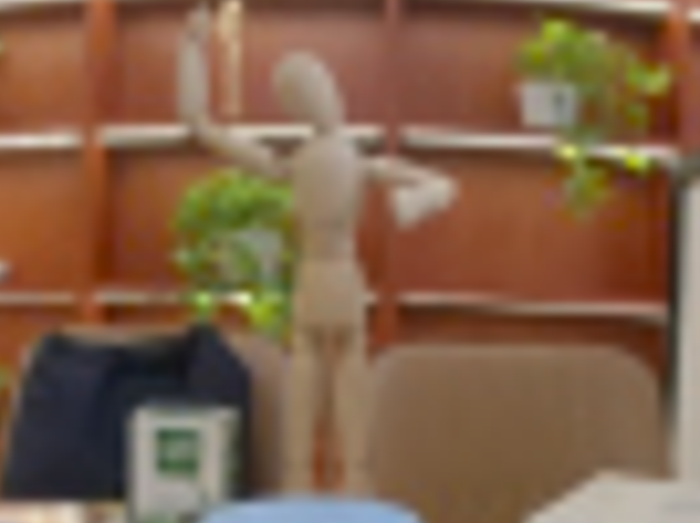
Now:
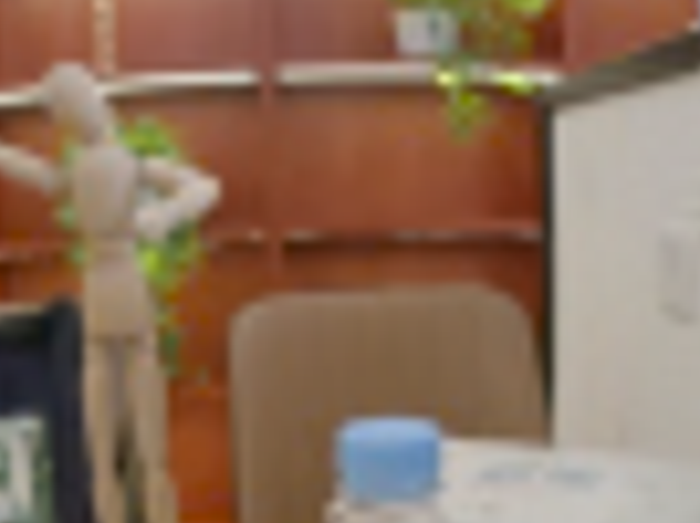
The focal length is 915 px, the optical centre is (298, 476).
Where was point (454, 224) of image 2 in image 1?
[565, 299]
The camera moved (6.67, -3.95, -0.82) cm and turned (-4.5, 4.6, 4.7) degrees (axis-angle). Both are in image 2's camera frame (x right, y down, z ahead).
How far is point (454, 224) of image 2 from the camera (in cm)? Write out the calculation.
Match in image 1: (565, 299)
Lens distortion: too large to triangulate
Estimated depth ≈ 247.9 cm
